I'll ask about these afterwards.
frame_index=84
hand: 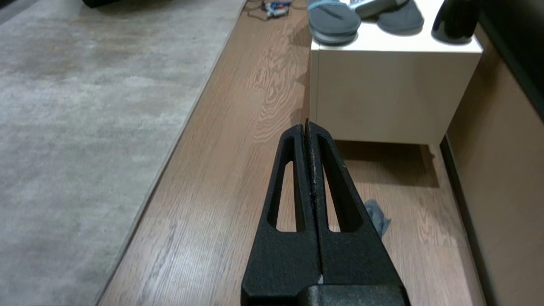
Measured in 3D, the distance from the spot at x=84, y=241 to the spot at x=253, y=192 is 0.488 m.
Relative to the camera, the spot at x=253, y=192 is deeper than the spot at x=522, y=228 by 0.354 m.
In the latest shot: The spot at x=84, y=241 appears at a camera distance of 0.870 m.
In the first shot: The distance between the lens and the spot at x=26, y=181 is 1.030 m.
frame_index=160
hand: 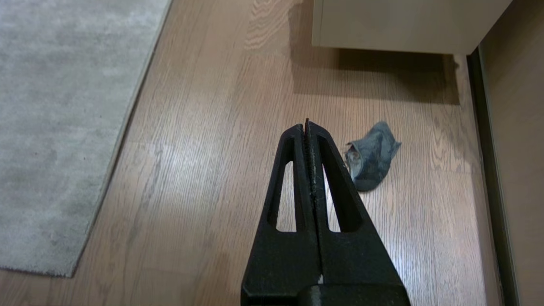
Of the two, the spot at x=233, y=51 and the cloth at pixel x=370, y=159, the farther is the spot at x=233, y=51.
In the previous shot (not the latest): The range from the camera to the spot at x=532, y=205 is 0.567 m.
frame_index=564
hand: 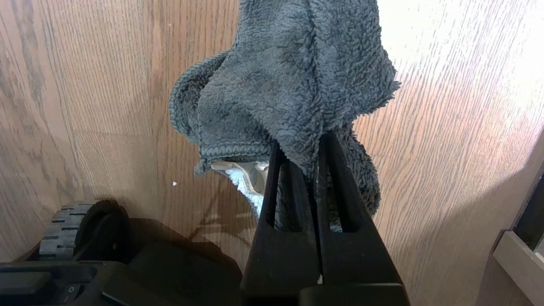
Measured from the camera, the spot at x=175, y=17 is 0.420 m away.
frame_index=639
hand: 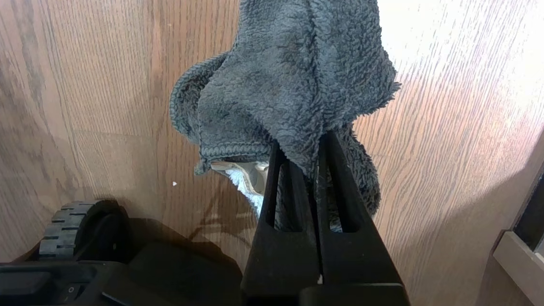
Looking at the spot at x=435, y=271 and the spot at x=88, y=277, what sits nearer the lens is the spot at x=88, y=277.
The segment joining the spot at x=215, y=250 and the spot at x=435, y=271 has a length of 0.431 m.
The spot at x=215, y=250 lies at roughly 0.593 m from the camera.
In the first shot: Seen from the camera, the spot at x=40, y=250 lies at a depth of 0.861 m.
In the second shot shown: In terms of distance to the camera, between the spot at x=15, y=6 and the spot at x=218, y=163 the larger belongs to the spot at x=15, y=6.
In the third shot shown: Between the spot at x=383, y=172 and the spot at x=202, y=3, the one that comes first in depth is the spot at x=202, y=3.
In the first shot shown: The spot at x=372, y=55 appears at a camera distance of 0.712 m.
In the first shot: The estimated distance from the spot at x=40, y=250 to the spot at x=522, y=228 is 1.165 m.
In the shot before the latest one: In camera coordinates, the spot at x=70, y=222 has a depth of 0.451 m.
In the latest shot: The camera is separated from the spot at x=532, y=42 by 0.422 m.
